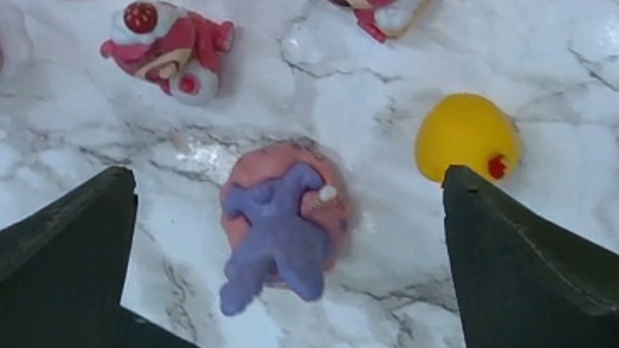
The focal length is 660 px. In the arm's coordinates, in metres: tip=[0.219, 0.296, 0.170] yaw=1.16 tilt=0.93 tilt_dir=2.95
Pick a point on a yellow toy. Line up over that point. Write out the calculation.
Yellow toy: at (465, 131)
Spot straight below the gripper: (395, 148)
Offset right in the picture ≈ 0.033 m
Offset up in the picture ≈ 0.009 m
Picture right, in the arm's axes = (cos(yaw), sin(yaw)) = (cos(1.16), sin(1.16)) = (0.399, 0.917)
Picture up, in the arm's axes = (-sin(yaw), cos(yaw)) = (-0.917, 0.399)
Move = offset right × picture right + offset up × picture up = 0.033 × (0.399, 0.917) + 0.009 × (-0.917, 0.399) = (0.005, 0.034) m
New position = tip + move = (0.219, 0.296) + (0.005, 0.034) = (0.224, 0.330) m
Distance to move = √(0.005² + 0.034²) = 0.034 m
Lined up before the move (within 0.02 m)? 0.034 ≥ 0.02, so no
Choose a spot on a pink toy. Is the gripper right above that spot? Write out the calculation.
Pink toy: at (165, 44)
Spot straight below the gripper: (395, 148)
Offset right in the picture ≈ -0.086 m
Offset up in the picture ≈ 0.044 m
Picture right, in the arm's axes = (cos(yaw), sin(yaw)) = (cos(1.16), sin(1.16)) = (0.399, 0.917)
Picture up, in the arm's axes = (-sin(yaw), cos(yaw)) = (-0.917, 0.399)
Move = offset right × picture right + offset up × picture up = -0.086 × (0.399, 0.917) + 0.044 × (-0.917, 0.399) = (-0.075, -0.061) m
New position = tip + move = (0.219, 0.296) + (-0.075, -0.061) = (0.144, 0.235) m
Distance to move = √((-0.075)² + (-0.061)²) = 0.097 m
Lined up (within 0.02 m)? 0.097 ≥ 0.02, so no
